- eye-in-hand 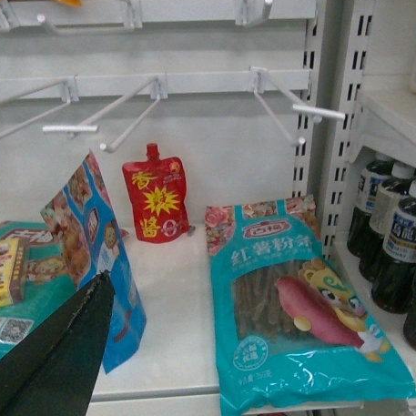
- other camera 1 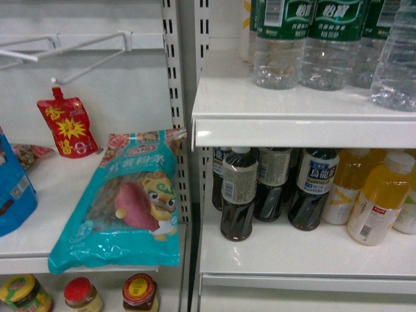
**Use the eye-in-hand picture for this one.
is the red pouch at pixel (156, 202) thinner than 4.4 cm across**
no

